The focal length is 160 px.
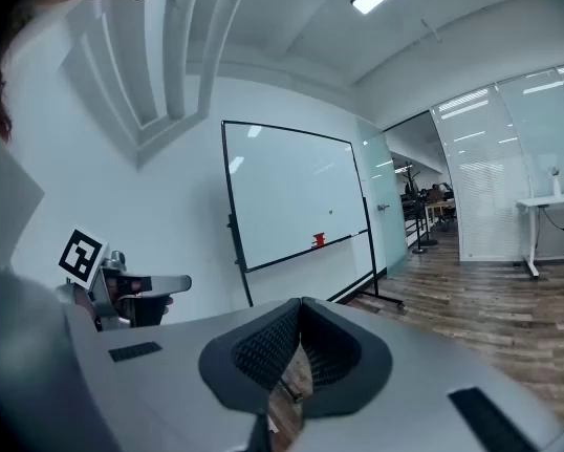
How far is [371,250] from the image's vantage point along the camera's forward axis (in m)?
1.415

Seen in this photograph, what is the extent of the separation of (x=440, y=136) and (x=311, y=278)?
2.636 m

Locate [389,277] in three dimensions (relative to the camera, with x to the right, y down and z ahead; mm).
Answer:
(1476, 744, 1874)

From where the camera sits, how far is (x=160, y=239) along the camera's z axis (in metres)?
0.968

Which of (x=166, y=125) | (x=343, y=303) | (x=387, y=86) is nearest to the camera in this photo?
(x=166, y=125)

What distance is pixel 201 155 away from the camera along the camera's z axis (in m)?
1.097

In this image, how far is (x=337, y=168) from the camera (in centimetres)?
124.7

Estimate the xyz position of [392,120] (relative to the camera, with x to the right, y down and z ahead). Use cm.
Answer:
(181.3, -178.4, 194.9)

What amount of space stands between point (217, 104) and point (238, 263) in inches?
52.12

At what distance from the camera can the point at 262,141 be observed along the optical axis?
0.958 m

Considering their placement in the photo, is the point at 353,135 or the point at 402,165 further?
the point at 402,165

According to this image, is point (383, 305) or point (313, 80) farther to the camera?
point (313, 80)

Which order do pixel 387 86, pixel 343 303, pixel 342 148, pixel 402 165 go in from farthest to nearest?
pixel 402 165 → pixel 387 86 → pixel 343 303 → pixel 342 148

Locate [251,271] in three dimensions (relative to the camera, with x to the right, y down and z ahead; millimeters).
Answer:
(-175, 252, 881)

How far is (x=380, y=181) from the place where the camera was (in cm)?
197.8

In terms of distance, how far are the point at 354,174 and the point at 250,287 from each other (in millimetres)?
1346

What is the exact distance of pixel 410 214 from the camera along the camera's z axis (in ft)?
7.911

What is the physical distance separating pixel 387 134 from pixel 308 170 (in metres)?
2.465

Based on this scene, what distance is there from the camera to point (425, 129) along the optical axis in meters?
1.714

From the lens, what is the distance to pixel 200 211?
108.8 cm

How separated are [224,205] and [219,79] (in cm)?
124.0

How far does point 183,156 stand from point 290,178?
2.670 ft

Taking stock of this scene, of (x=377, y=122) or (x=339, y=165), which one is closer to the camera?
(x=339, y=165)
